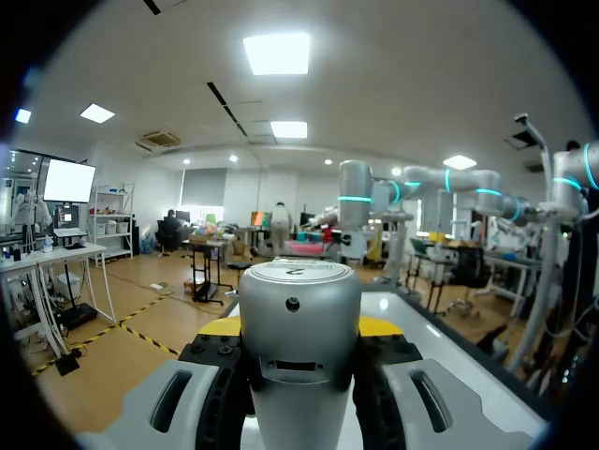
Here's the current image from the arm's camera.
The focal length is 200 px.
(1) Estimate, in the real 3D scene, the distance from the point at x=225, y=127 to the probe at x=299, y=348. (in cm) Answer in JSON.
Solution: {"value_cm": 378.2}
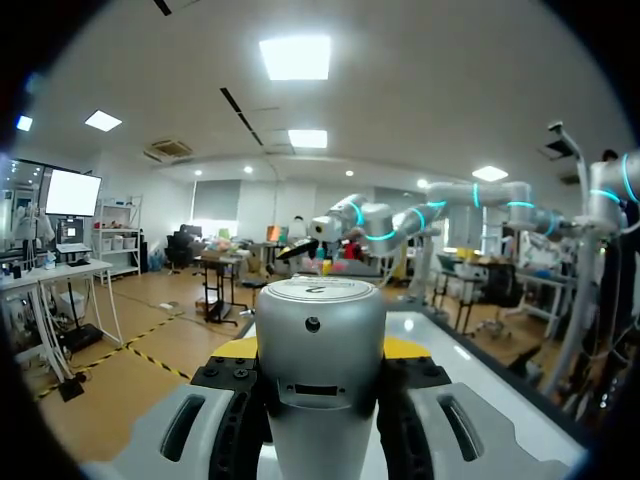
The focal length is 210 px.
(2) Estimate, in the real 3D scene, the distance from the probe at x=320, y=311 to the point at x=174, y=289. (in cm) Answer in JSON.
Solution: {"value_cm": 389.7}
